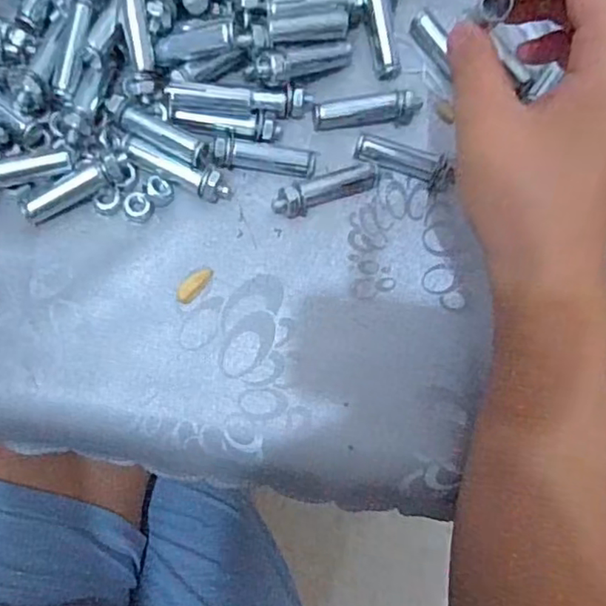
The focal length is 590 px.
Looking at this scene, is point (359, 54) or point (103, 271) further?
point (359, 54)

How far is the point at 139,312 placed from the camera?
0.919ft

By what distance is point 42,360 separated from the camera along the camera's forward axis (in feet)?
0.874

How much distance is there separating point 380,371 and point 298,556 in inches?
32.43

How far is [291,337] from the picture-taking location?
11.49 inches

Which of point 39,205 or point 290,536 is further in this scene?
point 290,536

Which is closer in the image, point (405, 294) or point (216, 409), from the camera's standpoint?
point (216, 409)

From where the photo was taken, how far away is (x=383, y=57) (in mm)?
332

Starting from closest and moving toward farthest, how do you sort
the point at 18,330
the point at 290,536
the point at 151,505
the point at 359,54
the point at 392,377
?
the point at 18,330
the point at 392,377
the point at 359,54
the point at 151,505
the point at 290,536

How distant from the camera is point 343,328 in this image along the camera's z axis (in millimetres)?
298

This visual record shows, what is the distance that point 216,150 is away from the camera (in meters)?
0.300

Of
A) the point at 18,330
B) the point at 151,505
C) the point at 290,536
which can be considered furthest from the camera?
the point at 290,536

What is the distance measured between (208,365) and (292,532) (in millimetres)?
826

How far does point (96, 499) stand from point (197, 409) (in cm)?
18.2

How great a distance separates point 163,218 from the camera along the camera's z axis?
11.64 inches

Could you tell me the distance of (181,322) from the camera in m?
0.282

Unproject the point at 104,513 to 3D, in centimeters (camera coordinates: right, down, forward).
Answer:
(-14.7, 15.6, 40.3)

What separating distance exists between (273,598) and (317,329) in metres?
0.301

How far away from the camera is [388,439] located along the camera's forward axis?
0.288m

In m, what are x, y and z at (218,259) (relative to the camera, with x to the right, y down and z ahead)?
(-0.043, -0.020, 0.296)

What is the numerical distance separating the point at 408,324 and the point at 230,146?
12.3cm

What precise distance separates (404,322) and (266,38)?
0.149m

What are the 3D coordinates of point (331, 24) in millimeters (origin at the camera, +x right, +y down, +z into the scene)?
(11, -131, 321)
